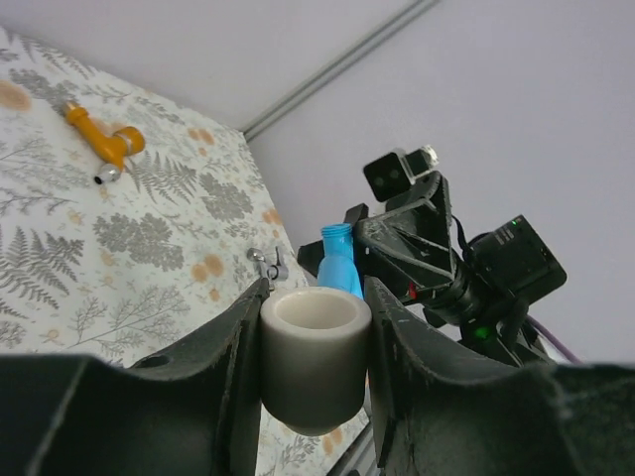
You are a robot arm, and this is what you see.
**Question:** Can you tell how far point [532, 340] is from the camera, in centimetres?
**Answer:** Looks like 37.9 cm.

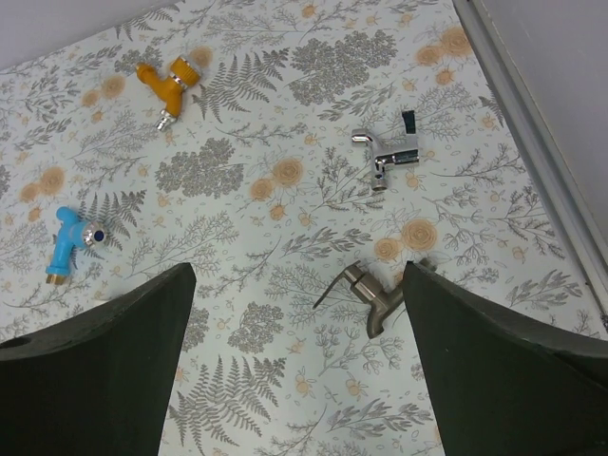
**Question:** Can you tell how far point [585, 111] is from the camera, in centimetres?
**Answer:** Looks like 39.0 cm.

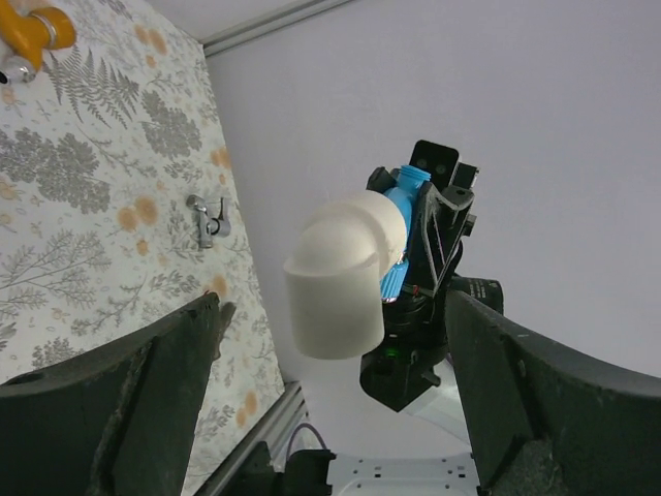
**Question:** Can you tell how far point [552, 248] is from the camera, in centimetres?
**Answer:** Looks like 73.6 cm.

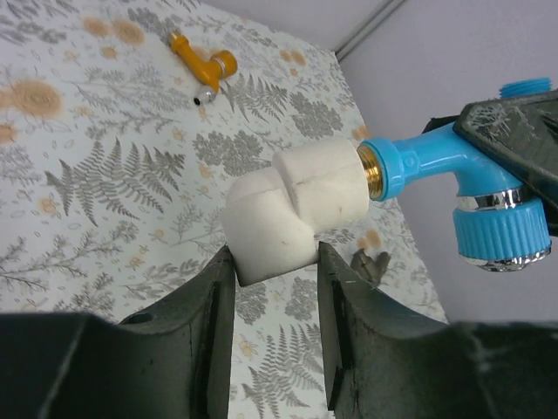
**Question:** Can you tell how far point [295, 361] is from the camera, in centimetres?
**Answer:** Looks like 42.7 cm.

